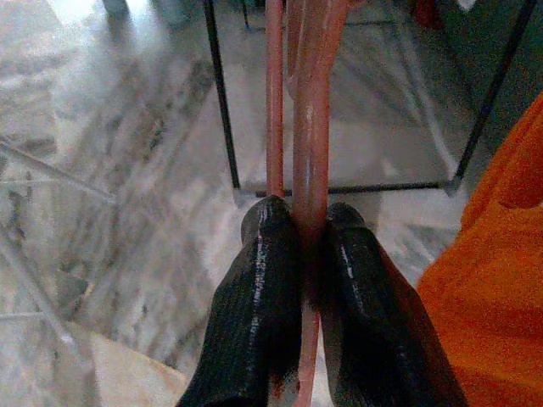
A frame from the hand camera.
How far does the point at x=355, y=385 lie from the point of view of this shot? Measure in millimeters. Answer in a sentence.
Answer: From where the picture was taken, the point at x=355, y=385 is about 64 mm away.
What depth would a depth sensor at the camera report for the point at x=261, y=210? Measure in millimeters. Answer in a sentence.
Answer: The estimated depth of the point at x=261, y=210 from the camera is 82 mm.
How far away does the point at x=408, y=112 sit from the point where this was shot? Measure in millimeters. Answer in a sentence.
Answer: The estimated depth of the point at x=408, y=112 from the camera is 1007 mm.
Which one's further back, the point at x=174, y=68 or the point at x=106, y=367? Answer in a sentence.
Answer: Between the point at x=106, y=367 and the point at x=174, y=68, the one that lies farther from the camera is the point at x=174, y=68.
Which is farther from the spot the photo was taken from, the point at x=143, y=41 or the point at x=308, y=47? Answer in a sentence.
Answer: Of the pair the point at x=143, y=41 and the point at x=308, y=47, the one farther out is the point at x=143, y=41.
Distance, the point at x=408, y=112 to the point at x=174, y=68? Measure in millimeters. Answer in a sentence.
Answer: As the crow flies, the point at x=408, y=112 to the point at x=174, y=68 is 752 mm.
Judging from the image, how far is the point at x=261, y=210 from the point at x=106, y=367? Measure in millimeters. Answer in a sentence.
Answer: The Euclidean distance from the point at x=261, y=210 to the point at x=106, y=367 measures 856 mm.
